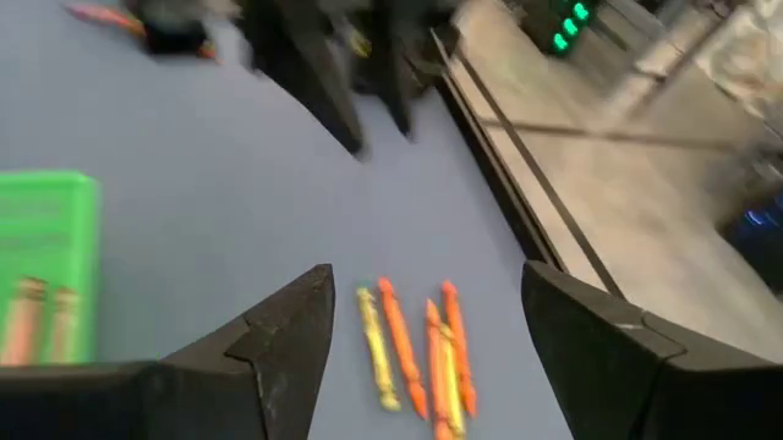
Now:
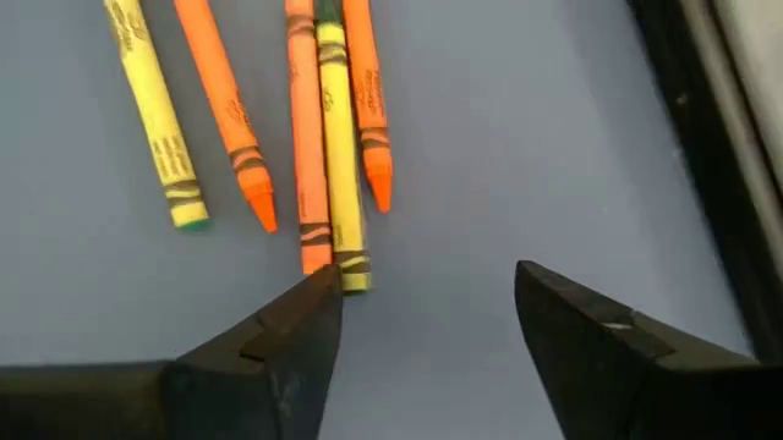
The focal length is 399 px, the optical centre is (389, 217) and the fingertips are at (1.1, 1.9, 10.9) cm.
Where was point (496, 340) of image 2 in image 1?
out of view
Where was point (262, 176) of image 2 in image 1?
[420, 390]
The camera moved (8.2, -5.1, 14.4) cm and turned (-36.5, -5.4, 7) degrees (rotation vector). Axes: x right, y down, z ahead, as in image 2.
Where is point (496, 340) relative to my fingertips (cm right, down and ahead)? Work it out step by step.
Same point in image 1: out of view, so can't triangulate
Depth ~ 12.6 cm
Right of the camera = (x - centre x) * depth / focal length = (496 - 389) * 12.6 / 399 = 3.4 cm
Down from the camera = (y - centre y) * depth / focal length = (340 - 217) * 12.6 / 399 = 3.9 cm
From the fingertips = (right, down, depth) - fingertips = (3.4, 3.9, 12.6) - (1.1, 1.9, 10.9) = (2.3, 2.0, 1.7) cm
Between the fingers? no
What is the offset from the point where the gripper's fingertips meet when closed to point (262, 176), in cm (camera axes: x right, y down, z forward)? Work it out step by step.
Same point in image 1: (420, 390)
Lens distortion: small
Without the rotation = (420, 390) rotated by (36.5, 5.4, -7) degrees = (461, 118)
Shift in x = 461 - 262 = 199 px
Pixels from centre = 461 - 389 = 72 px
Depth = (focal length * move right - pixels from centre * move ahead) / shift = (399 * 8.2 - 72 * 14.4) / 199 = (3271.8 - 1036.8) / 199 = 2235 / 199 = 11.2 cm
Right of the camera = (x - centre x) * depth / focal length = (262 - 389) * 11.2 / 399 = -3.6 cm
Down from the camera = (y - centre y) * depth / focal length = (176 - 217) * 11.2 / 399 = -1.2 cm
From the fingertips = (right, down, depth) - fingertips = (-3.6, -1.2, 11.2) - (1.1, 1.9, 10.9) = (-4.7, -3.1, 0.3) cm
Between the fingers? no
